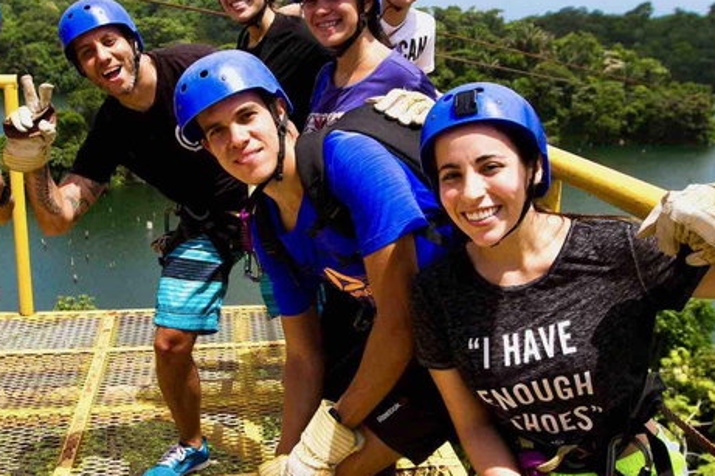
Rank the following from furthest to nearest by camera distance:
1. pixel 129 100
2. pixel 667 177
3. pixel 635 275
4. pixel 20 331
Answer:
pixel 667 177
pixel 20 331
pixel 129 100
pixel 635 275

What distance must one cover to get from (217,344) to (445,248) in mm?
2834

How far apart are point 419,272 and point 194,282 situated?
1418 mm

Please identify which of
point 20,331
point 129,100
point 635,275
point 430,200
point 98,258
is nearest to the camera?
point 635,275

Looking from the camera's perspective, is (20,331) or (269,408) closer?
(269,408)

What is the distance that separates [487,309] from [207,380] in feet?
8.70

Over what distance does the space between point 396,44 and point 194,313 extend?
6.03 feet

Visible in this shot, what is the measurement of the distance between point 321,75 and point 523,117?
1.14 metres

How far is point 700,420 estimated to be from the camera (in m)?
16.2

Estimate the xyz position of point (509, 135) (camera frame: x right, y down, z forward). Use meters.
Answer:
(0.36, -0.24, 1.86)

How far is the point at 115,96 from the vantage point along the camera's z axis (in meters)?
3.00

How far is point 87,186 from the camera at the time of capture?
311 centimetres

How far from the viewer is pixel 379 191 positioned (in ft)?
6.63

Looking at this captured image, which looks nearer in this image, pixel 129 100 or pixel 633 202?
pixel 633 202

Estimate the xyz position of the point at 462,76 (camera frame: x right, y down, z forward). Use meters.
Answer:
(8.26, -12.74, 62.34)

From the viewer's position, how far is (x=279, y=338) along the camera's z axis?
480 cm

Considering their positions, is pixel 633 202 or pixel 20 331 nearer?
pixel 633 202

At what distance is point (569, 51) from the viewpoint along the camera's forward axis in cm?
7446

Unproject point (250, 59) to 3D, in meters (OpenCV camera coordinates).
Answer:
(-0.31, -0.52, 2.24)

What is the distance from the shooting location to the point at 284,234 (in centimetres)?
238

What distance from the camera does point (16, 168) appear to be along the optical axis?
2.50m

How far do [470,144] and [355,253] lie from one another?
1.81 ft

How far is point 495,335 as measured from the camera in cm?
191
